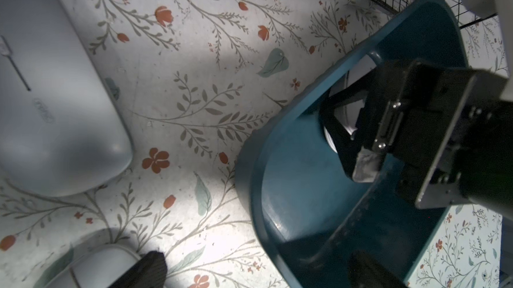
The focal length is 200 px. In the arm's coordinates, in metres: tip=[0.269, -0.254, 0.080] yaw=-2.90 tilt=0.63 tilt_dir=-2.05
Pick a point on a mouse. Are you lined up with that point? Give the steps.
Mouse: at (52, 131)
Going straight down, the gripper lands at: (217, 216)
Error right in the image ≈ -0.088 m
Error up in the image ≈ 0.060 m
Image right, in the arm's axes = (cos(yaw), sin(yaw)) = (cos(-2.90), sin(-2.90)) = (-0.971, -0.239)
Image up, in the arm's axes = (-sin(yaw), cos(yaw)) = (0.239, -0.971)
Move = error right * image right + error up * image up = -0.088 * (-0.971, -0.239) + 0.060 * (0.239, -0.971) = (0.100, -0.037) m
Target = tip + move = (0.269, -0.254) + (0.100, -0.037) = (0.369, -0.291) m
Distance to move = sqrt(0.100^2 + (-0.037)^2) = 0.107 m
Lined up (within 0.02 m)? 0.107 >= 0.02, so no
